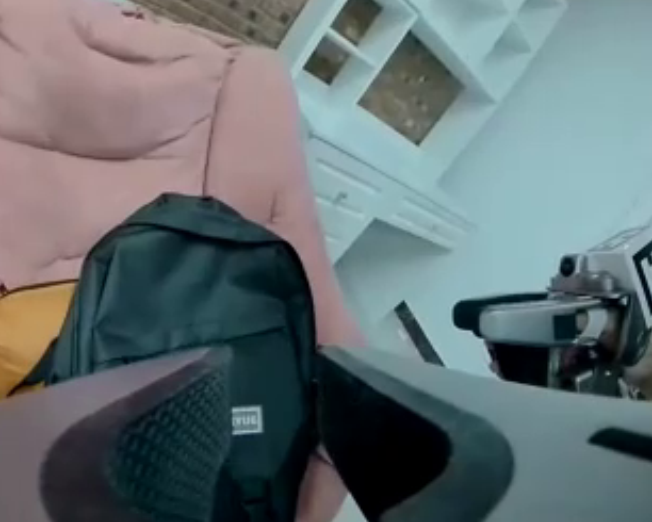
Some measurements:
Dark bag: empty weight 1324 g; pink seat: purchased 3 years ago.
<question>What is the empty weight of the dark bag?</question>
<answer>The dark bag weighs 1324 g when empty.</answer>
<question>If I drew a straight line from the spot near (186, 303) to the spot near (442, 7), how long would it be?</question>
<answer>1.399 m</answer>
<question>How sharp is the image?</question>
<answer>The image is somewhat soft and blurry, with little fine detail.</answer>
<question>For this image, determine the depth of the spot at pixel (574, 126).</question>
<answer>1.315 m</answer>
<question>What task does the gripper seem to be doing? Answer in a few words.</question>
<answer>Reaching for a bag</answer>
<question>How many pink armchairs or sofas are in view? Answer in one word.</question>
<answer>One</answer>
